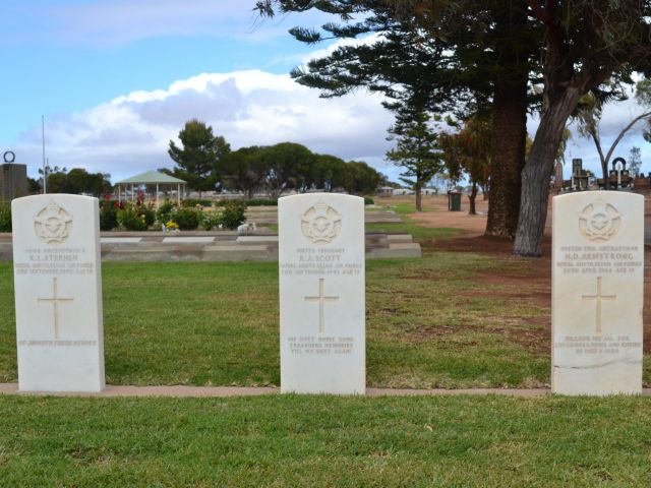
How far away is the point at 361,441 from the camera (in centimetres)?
451

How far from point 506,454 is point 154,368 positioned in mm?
3450

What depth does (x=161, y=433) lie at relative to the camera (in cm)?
466

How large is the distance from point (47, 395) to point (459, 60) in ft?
47.4

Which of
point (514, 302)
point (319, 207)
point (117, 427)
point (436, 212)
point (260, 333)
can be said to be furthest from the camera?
point (436, 212)

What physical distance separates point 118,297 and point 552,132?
955cm

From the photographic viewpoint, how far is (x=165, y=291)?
11484 millimetres

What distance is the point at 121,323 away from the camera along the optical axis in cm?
871

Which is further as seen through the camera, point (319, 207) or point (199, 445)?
point (319, 207)

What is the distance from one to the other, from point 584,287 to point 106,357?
433 cm

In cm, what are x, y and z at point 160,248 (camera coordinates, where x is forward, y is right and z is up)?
(1666, -368, -10)

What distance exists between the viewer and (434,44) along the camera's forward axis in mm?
18391

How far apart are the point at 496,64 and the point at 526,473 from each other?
14572 mm

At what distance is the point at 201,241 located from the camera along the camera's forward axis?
17625 millimetres

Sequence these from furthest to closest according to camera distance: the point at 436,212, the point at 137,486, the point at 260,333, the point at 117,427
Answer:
the point at 436,212
the point at 260,333
the point at 117,427
the point at 137,486

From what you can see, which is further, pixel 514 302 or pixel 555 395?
pixel 514 302

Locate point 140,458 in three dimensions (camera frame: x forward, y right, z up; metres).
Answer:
(4.29, -1.06, -1.23)

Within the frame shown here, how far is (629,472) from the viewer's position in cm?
406

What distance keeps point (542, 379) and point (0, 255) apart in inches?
540

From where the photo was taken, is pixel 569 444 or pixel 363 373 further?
pixel 363 373

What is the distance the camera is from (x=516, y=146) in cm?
1961

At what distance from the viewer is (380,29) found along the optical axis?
18.3 metres

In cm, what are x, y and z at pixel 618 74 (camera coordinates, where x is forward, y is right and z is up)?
(1666, 653, 377)
